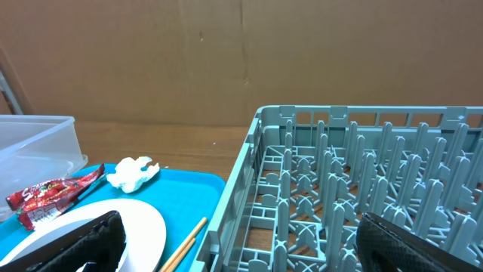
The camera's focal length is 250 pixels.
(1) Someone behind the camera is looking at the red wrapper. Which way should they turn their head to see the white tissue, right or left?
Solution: right
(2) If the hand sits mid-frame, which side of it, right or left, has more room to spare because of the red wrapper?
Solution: right
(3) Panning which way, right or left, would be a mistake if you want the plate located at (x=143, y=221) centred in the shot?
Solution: right
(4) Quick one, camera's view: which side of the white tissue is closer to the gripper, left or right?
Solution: right
